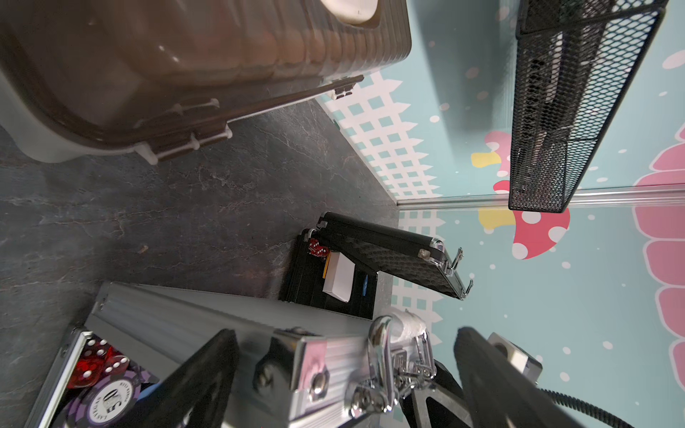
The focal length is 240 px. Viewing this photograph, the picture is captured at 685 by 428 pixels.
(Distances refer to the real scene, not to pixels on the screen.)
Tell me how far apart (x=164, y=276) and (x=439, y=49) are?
49.6 cm

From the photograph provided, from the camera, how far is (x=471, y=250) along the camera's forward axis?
30.99 inches

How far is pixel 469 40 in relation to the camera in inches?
15.21

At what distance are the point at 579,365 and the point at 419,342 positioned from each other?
681 millimetres

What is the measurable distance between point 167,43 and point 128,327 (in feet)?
0.539

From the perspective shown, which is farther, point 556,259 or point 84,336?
point 556,259

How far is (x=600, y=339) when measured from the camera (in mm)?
572

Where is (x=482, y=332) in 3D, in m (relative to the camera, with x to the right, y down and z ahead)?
(0.393, 0.339, 0.691)

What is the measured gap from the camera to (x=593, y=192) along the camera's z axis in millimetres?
664

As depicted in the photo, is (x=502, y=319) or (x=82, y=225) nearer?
(x=82, y=225)

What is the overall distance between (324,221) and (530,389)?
34.6cm

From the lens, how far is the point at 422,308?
796mm

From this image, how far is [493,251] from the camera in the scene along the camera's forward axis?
75.4 centimetres

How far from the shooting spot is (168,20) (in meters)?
0.074

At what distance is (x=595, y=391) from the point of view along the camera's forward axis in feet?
1.795

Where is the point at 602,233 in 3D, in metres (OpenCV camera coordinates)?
(0.685, 0.066, 0.641)

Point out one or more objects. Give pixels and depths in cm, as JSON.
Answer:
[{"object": "chrome handle", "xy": [382, 356], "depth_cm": 11.9}]

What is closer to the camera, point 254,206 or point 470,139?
point 254,206
